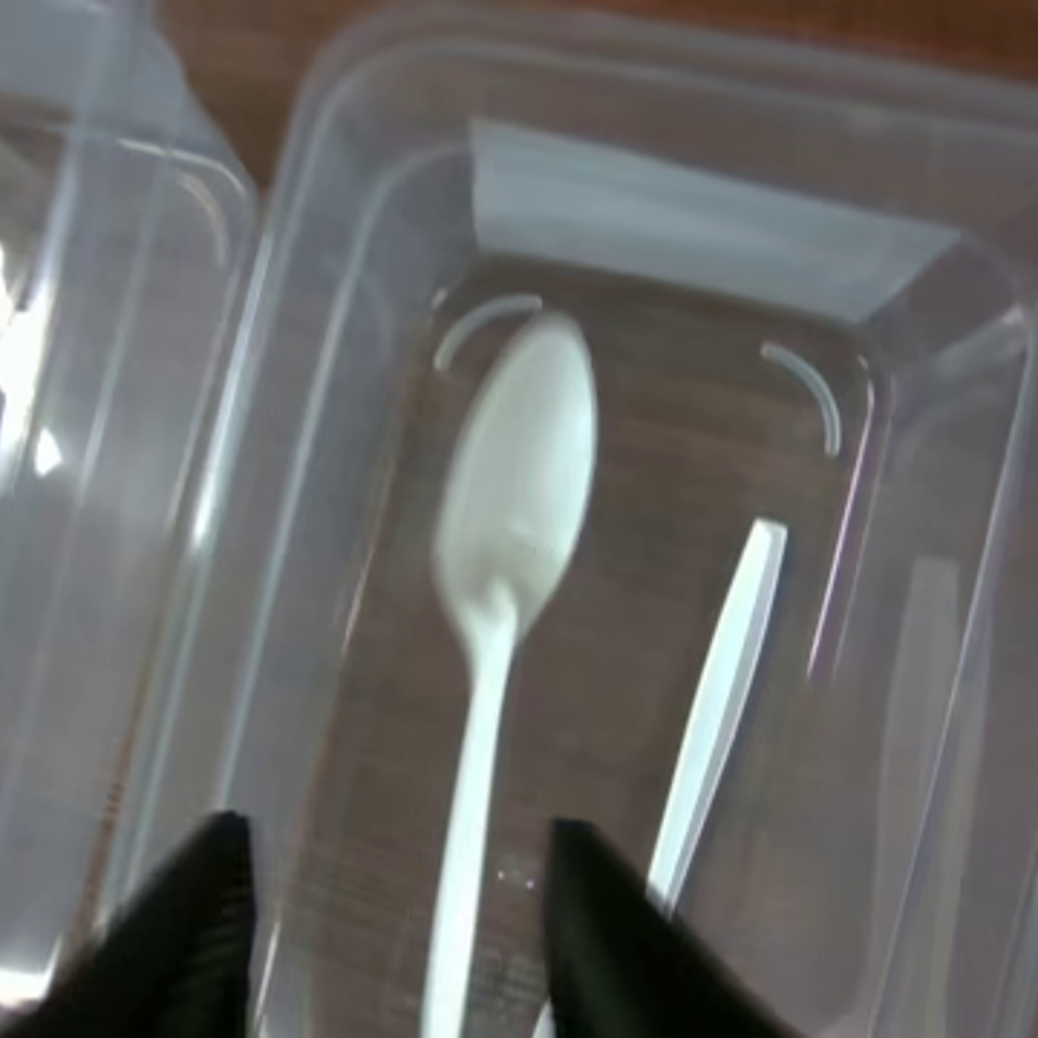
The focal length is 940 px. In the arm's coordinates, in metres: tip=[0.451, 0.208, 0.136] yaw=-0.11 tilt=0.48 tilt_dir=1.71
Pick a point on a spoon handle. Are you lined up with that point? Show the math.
Spoon handle: at (494, 630)
Going straight down, the gripper lands at: (474, 675)
Offset right in the picture ≈ 0.006 m
Offset up in the picture ≈ 0.012 m
Picture right, in the arm's axes = (cos(yaw), sin(yaw)) = (cos(-0.11), sin(-0.11)) = (0.994, -0.110)
Picture up, in the arm's axes = (-sin(yaw), cos(yaw)) = (0.110, 0.994)
Move = offset right * picture right + offset up * picture up = 0.006 * (0.994, -0.110) + 0.012 * (0.110, 0.994) = (0.007, 0.011) m
Goal = tip + move = (0.451, 0.208) + (0.007, 0.011) = (0.458, 0.219) m
Length of the move = sqrt(0.007^2 + 0.011^2) = 0.013 m
Lined up (within 0.02 m)? 0.013 < 0.02, so yes
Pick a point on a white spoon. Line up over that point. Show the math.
White spoon: at (511, 514)
Going straight down, the gripper lands at: (474, 675)
Offset right in the picture ≈ 0.010 m
Offset up in the picture ≈ 0.041 m
Picture right, in the arm's axes = (cos(yaw), sin(yaw)) = (cos(-0.11), sin(-0.11)) = (0.994, -0.110)
Picture up, in the arm's axes = (-sin(yaw), cos(yaw)) = (0.110, 0.994)
Move = offset right * picture right + offset up * picture up = 0.010 * (0.994, -0.110) + 0.041 * (0.110, 0.994) = (0.014, 0.040) m
Goal = tip + move = (0.451, 0.208) + (0.014, 0.040) = (0.465, 0.248) m
Length of the move = sqrt(0.014^2 + 0.040^2) = 0.042 m
Lined up already (within 0.02 m)? 0.042 >= 0.02, so no
